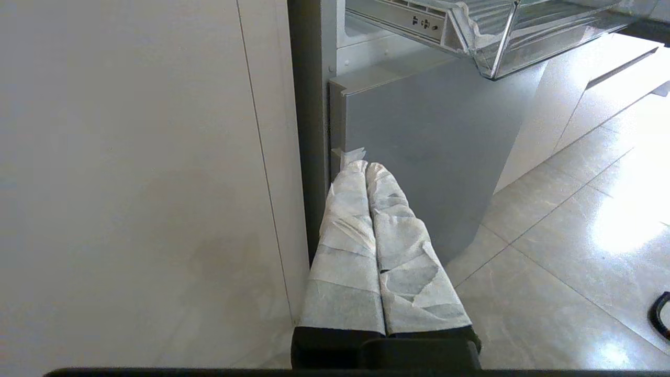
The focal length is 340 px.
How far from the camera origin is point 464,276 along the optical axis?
1331mm

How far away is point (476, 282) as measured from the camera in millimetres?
1310

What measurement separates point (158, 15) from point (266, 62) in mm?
160

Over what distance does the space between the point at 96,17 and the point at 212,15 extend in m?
0.13

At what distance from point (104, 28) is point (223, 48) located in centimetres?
13.8

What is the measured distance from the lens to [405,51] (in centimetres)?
67.2

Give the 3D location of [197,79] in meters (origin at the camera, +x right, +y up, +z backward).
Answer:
(-0.186, 0.153, -0.464)

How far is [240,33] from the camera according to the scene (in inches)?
18.29

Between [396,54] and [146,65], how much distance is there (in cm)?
44.3

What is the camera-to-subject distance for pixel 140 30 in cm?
39.0

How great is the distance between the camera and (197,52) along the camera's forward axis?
1.461 feet

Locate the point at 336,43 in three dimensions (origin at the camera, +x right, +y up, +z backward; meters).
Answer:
(0.003, 0.249, -0.574)

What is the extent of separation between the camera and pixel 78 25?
351 mm

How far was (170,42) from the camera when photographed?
16.48 inches

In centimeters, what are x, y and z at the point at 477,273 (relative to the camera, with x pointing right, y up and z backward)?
(55.9, -31.8, -133.7)

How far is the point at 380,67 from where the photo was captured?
0.64 metres
